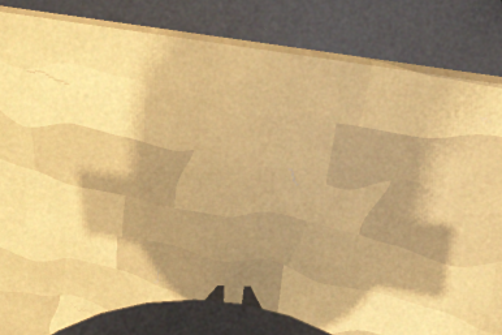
Hey, is the surface at [125, 257] within 9 cm of your fingertips right now? (yes/no) Answer: Yes.
The surface at [86, 86] - up or down from the gripper axis in the wrist image? Answer: Up.
Question for the scene: gripper goes 2 cm ahead in its facing direction — is the surface at [86, 86] still beyond it? (yes/no) Answer: No.
Align with the surface at [86, 86]: left or right? Answer: Left.
